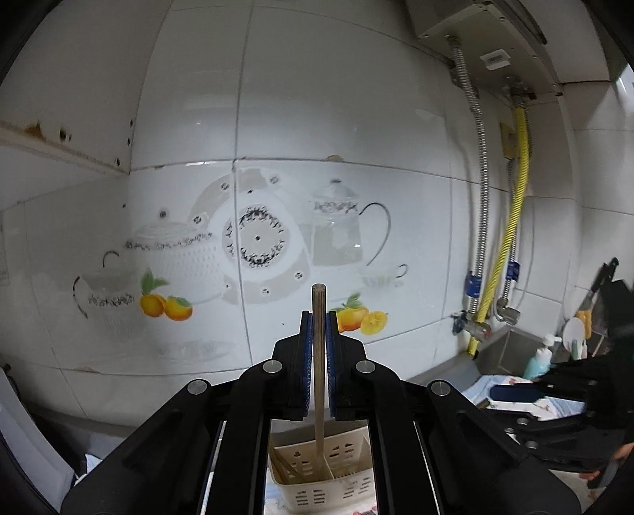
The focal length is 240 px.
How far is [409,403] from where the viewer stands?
0.066m

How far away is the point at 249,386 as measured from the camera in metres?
0.068

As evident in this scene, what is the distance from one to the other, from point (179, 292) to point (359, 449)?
1.050 ft

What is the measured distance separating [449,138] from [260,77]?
313 mm

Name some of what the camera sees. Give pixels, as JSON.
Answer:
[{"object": "single brown chopstick", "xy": [318, 357]}]

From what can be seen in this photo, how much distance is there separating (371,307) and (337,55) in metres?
0.358

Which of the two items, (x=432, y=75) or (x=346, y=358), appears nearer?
(x=346, y=358)

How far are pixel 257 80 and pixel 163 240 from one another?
21.1 cm

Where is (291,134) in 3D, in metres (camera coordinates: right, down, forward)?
(-0.033, -0.138, 0.251)

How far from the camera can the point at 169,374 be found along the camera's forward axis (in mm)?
242

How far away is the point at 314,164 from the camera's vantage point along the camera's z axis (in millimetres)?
268

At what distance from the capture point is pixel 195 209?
0.230m

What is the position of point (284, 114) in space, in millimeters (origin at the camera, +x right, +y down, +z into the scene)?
(-40, -163, 244)

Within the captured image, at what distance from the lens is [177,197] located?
220 mm

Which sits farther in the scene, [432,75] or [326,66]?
[432,75]

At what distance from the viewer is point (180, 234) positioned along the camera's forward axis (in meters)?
0.228

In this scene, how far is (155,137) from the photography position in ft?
0.645

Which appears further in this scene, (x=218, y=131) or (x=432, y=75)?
(x=432, y=75)
